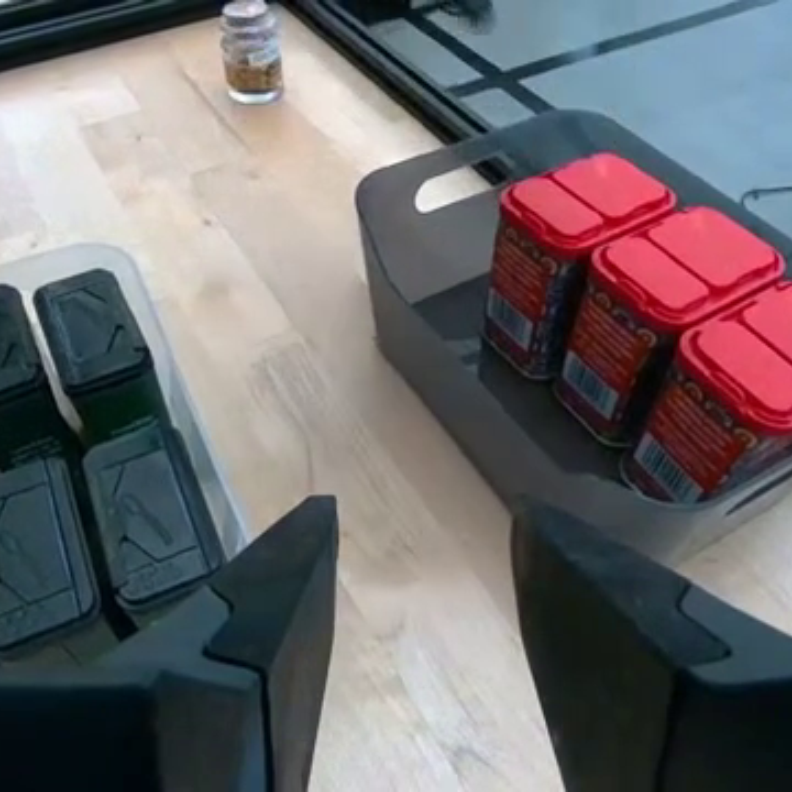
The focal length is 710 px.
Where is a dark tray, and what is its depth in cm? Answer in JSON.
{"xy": [524, 441], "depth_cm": 25.8}
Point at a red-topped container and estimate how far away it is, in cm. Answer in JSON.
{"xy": [672, 273], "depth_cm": 26.5}
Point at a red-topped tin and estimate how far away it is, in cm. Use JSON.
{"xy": [568, 210], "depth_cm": 29.1}
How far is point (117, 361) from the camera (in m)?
0.241
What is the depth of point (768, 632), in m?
0.064
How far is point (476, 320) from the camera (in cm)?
37.2
